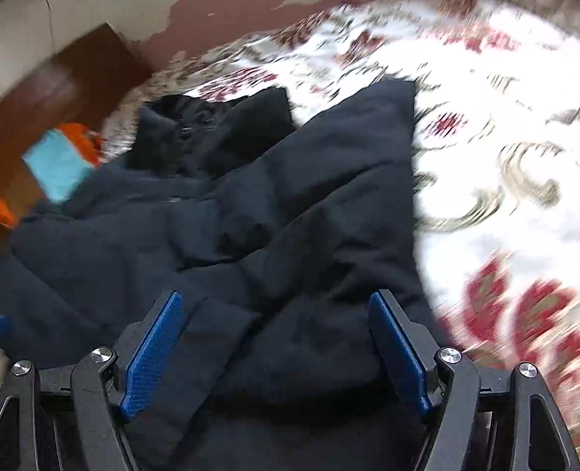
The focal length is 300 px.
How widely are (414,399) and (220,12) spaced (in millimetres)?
1228

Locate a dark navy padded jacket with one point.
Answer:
(251, 199)

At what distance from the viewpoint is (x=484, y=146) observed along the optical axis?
193mm

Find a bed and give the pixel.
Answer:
(539, 121)

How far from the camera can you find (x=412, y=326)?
0.091 metres

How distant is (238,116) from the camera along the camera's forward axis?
1.151 feet

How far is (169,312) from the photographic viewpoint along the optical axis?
0.105 metres

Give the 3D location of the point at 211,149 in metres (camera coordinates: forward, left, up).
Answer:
(0.370, 0.100, 0.110)

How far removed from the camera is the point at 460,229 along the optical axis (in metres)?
0.166

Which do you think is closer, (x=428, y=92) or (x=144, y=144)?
(x=428, y=92)

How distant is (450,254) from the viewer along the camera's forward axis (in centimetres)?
16.0

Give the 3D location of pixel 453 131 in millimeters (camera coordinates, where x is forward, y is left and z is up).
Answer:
(216, -139, 84)

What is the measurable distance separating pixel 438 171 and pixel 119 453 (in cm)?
22.9

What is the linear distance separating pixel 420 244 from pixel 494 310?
0.062 metres

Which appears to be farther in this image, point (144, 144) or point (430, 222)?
point (144, 144)

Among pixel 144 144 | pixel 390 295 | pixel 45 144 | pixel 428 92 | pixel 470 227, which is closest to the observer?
pixel 390 295

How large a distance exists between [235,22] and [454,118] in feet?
3.367

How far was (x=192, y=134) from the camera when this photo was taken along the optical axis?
0.403m

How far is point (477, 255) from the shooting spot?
0.500 feet
